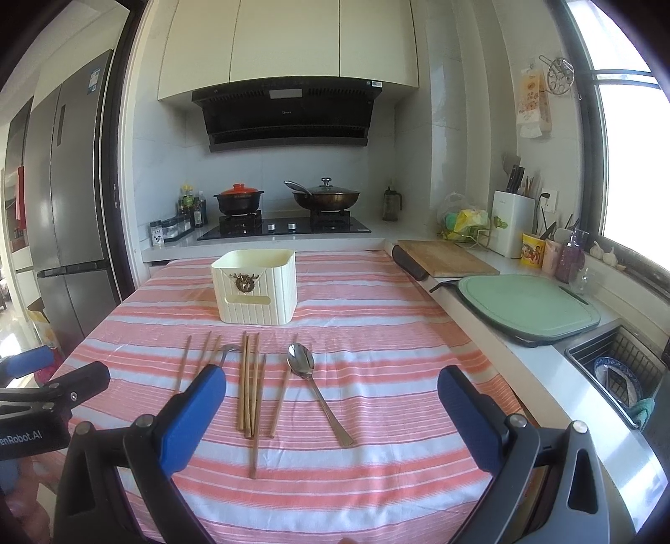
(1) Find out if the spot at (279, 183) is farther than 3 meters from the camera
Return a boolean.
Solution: false
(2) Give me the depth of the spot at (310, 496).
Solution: 0.200 meters
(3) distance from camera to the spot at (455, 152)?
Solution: 0.930 meters
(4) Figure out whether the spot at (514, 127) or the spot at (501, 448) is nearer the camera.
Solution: the spot at (501, 448)
